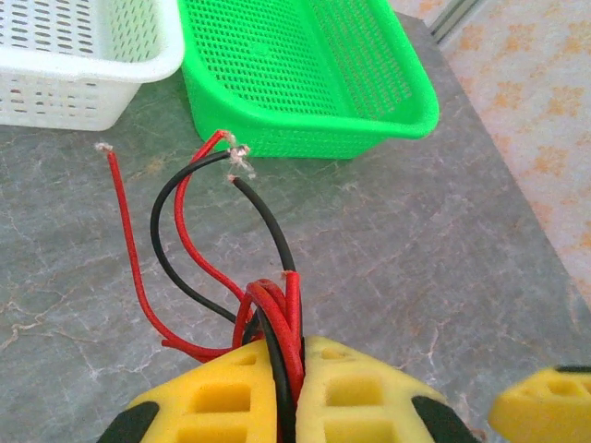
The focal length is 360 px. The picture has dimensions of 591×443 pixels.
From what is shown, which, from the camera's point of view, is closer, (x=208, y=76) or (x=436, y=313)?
(x=208, y=76)

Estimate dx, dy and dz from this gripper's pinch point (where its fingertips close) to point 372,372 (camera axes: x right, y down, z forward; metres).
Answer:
(0.015, -0.005, -0.022)

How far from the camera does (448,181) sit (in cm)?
49.9

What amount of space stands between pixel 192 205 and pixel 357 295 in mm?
173

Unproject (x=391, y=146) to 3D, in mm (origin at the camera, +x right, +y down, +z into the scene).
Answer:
(132, -100, 474)

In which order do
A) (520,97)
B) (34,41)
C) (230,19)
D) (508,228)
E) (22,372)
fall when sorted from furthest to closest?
(520,97), (508,228), (230,19), (34,41), (22,372)

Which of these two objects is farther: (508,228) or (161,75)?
(508,228)

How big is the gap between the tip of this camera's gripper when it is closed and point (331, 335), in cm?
23.1

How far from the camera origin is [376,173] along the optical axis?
43.5 centimetres

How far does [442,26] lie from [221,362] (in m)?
0.829

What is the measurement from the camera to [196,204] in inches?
12.21

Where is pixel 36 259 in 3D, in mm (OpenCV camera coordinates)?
(-169, 25, 239)

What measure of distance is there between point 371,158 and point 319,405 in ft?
1.342

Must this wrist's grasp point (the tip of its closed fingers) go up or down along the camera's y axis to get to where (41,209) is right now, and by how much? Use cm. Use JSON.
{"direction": "up", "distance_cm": 4.3}

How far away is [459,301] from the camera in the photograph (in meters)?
0.403

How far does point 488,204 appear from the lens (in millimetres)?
518

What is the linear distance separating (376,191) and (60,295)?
32.2 centimetres

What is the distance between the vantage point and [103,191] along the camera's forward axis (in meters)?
0.279

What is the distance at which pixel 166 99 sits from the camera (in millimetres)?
345

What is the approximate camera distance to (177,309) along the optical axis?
10.45 inches

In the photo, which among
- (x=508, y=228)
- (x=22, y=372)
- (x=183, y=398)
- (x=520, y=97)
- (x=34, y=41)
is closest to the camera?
(x=183, y=398)

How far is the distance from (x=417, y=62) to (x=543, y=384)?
34.2 centimetres

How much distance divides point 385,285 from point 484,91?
52.2 cm

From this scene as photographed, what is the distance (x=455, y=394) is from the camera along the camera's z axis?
34.4 cm

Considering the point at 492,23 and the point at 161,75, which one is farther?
the point at 492,23

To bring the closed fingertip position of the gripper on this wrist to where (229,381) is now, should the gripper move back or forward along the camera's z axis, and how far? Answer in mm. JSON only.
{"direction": "back", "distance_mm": 22}

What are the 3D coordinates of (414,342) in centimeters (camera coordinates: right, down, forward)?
(11.9, 11.6, 34.9)
